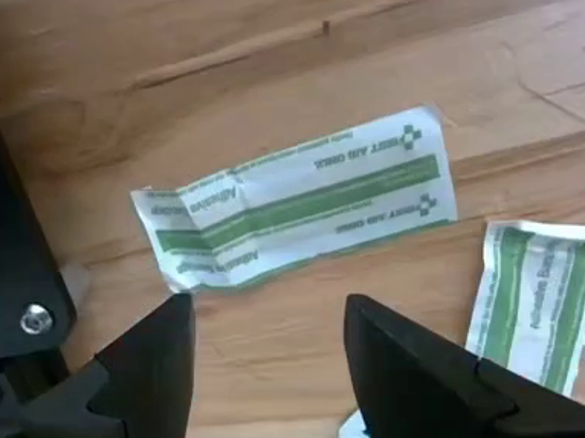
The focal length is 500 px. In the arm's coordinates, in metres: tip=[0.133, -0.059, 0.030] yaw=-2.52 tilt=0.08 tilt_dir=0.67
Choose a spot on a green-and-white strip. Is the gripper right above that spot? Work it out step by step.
Green-and-white strip: pixel (294, 196)
Where the gripper would land: (273, 255)
Offset right in the image: about 0.006 m
Offset up in the image: about 0.018 m
Image right, in the arm's axes = (cos(yaw), sin(yaw)) = (cos(-2.52), sin(-2.52)) = (-0.813, -0.582)
Image up, in the arm's axes = (-sin(yaw), cos(yaw)) = (0.582, -0.813)
Move = offset right * image right + offset up * image up = 0.006 * (-0.813, -0.582) + 0.018 * (0.582, -0.813) = (0.006, -0.018) m
Target = tip + move = (0.133, -0.059) + (0.006, -0.018) = (0.139, -0.077) m
Length of the move = sqrt(0.006^2 + (-0.018)^2) = 0.019 m
Lined up (within 0.02 m)? 0.019 < 0.02, so yes
